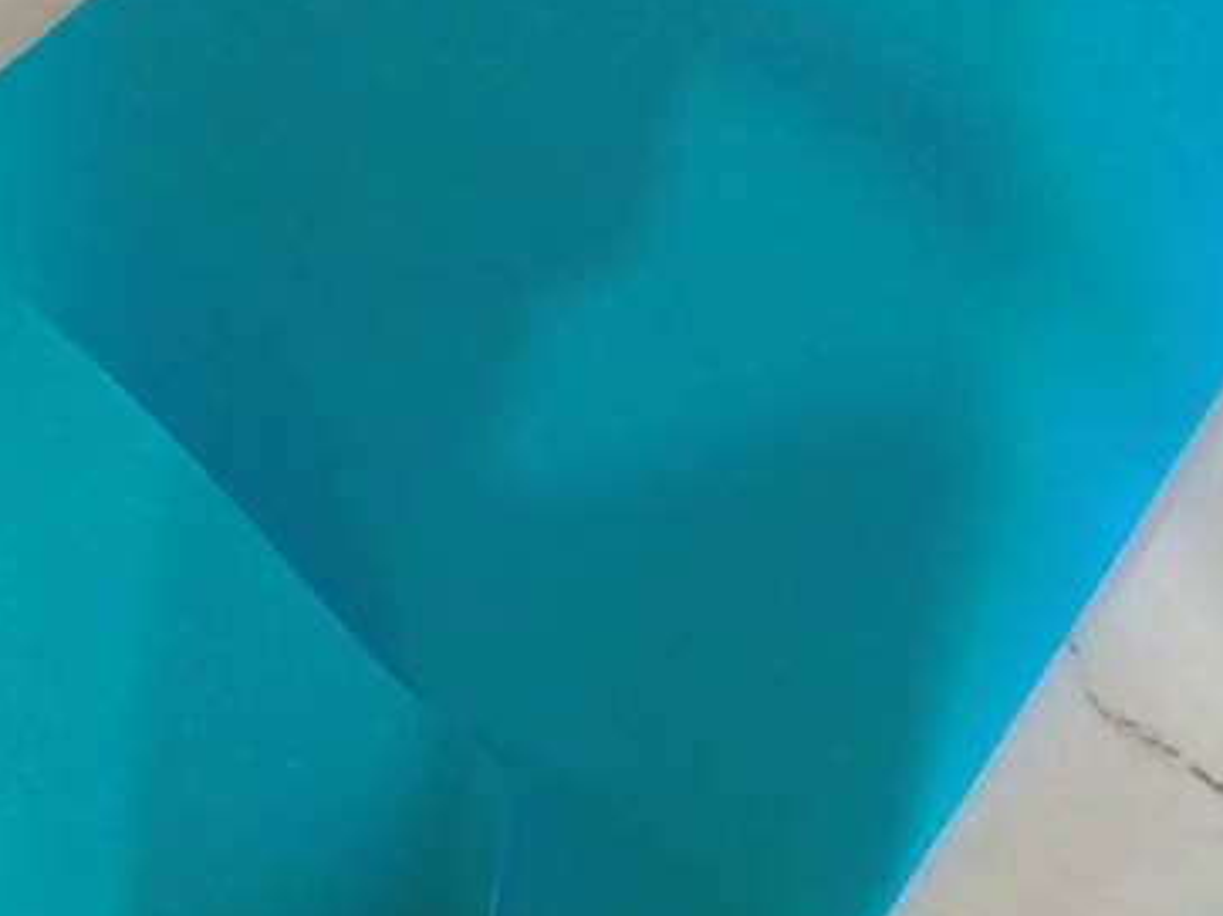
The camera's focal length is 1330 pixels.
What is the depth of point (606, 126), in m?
0.111
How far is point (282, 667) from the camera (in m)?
0.103
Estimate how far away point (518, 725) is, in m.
0.100
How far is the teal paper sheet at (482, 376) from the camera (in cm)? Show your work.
Actual span ≈ 10.1 cm
Endpoints: (5, 74), (1013, 712)
Span in pixels = √((1013 − 5)² + (712 − 74)²) = 1193 px
Distance = focal length × actual span / span in pixels = 1330 × 10.1 / 1193 = 11.3 cm
